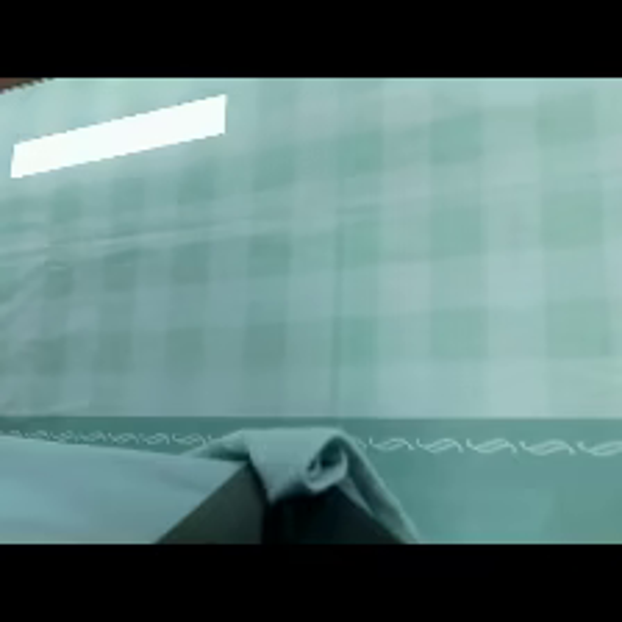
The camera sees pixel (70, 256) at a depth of 64 centimeters.
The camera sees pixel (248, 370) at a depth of 53 centimeters.
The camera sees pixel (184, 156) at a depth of 61 centimeters.
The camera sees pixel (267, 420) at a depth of 51 centimeters.
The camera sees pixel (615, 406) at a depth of 41 centimeters.
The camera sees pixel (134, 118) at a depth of 65 centimeters.
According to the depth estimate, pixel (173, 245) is 59 centimeters from the camera.
